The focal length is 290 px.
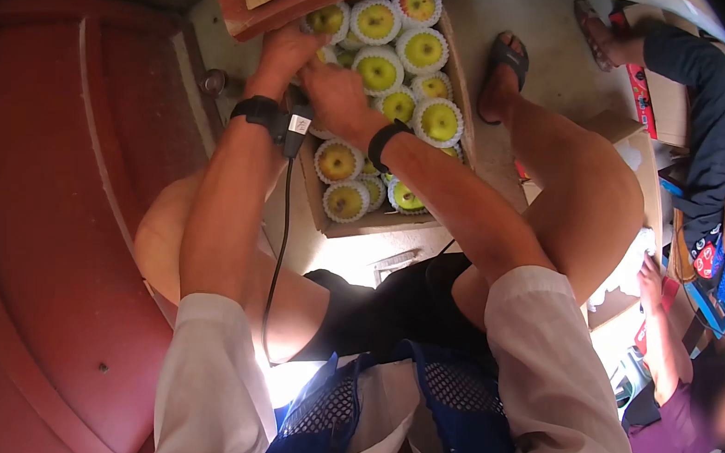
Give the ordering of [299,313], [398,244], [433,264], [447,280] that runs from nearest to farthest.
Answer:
[299,313], [447,280], [433,264], [398,244]

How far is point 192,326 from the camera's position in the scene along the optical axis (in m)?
0.194

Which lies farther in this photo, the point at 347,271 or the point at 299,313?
the point at 347,271

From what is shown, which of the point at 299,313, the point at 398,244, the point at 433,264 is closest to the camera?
the point at 299,313

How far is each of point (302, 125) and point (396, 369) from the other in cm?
29.6

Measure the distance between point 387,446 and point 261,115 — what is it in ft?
1.080

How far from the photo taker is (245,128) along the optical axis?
27.2 centimetres

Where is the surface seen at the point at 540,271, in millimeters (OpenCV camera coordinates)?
(156, 36, 210)

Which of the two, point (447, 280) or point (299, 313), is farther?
point (447, 280)

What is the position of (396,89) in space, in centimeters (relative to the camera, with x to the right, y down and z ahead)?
(5.7, -22.1, 41.7)

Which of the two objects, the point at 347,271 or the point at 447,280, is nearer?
the point at 447,280

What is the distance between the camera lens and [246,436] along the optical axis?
0.564 ft

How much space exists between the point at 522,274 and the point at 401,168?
0.591 ft

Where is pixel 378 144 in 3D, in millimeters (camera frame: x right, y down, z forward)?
(20, -102, 343)

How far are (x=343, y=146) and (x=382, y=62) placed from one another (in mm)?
157

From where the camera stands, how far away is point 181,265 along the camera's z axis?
0.239 metres

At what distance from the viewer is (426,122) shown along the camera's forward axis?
0.404 metres

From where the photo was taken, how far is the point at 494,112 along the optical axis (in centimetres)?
53.0

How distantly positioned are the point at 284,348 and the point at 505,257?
315 millimetres

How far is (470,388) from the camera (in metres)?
0.228

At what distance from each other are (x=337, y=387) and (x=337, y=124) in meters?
0.322

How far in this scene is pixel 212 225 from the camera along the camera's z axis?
245mm

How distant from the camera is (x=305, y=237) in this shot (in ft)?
2.520
